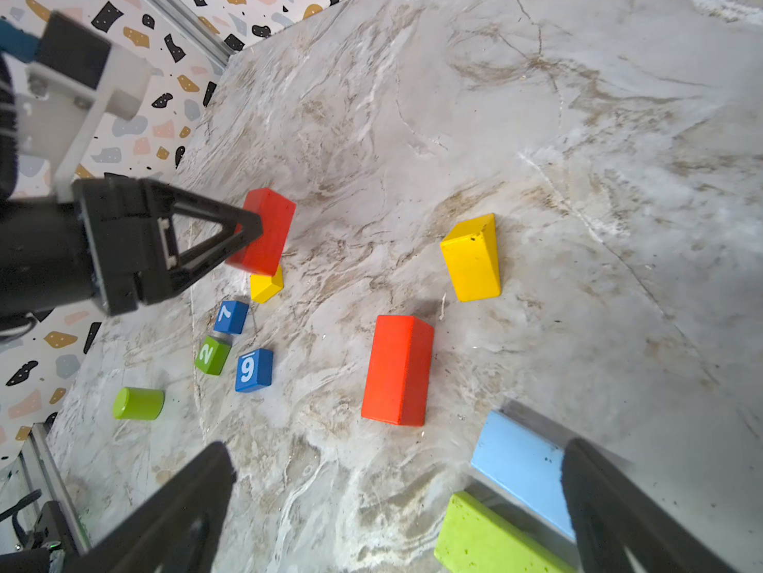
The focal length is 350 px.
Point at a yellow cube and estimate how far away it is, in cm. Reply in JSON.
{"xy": [468, 246], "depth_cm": 21.9}
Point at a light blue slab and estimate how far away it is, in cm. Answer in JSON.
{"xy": [516, 457], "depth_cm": 17.4}
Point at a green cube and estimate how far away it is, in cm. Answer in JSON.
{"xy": [482, 543], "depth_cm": 17.0}
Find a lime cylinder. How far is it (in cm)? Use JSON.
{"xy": [137, 401], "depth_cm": 37.2}
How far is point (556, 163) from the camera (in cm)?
23.5
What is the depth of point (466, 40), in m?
0.331
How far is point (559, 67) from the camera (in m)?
0.261
